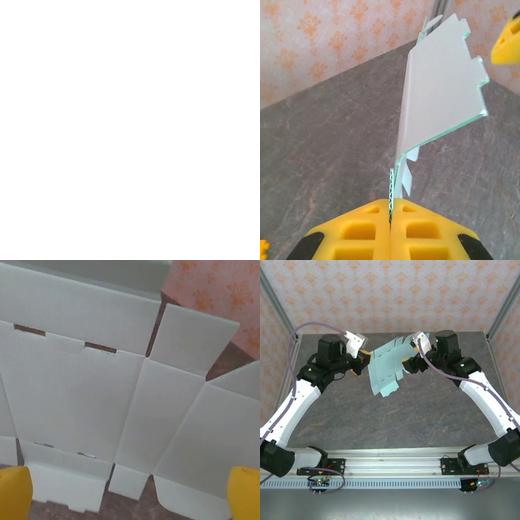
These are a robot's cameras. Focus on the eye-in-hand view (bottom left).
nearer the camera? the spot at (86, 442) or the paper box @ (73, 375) the paper box @ (73, 375)
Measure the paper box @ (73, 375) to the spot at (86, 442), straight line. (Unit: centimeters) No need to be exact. about 9 centimeters
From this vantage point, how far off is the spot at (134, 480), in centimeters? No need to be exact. about 28 centimeters
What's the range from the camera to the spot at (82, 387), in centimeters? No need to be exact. about 19 centimeters
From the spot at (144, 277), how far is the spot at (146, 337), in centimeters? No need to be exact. about 3 centimeters
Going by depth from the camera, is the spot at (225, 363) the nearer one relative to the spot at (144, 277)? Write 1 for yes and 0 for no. 0
